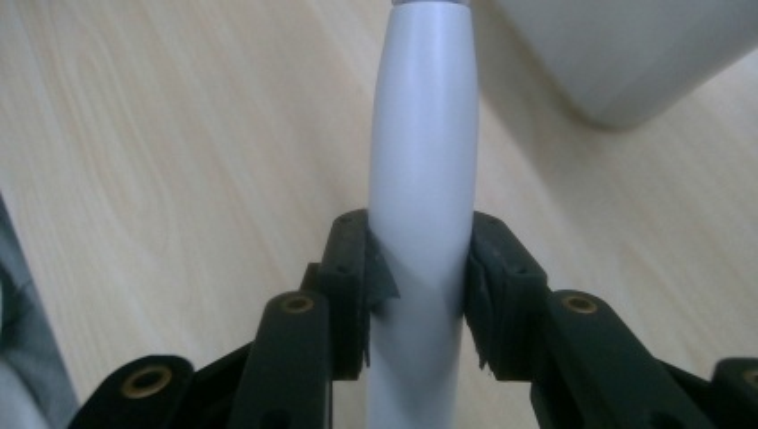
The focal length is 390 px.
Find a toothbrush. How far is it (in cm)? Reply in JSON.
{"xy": [424, 204], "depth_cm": 8.4}
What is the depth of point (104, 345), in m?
0.187
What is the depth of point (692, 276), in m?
0.183
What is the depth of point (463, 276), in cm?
9.0
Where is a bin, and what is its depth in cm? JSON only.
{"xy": [628, 54], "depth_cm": 14.2}
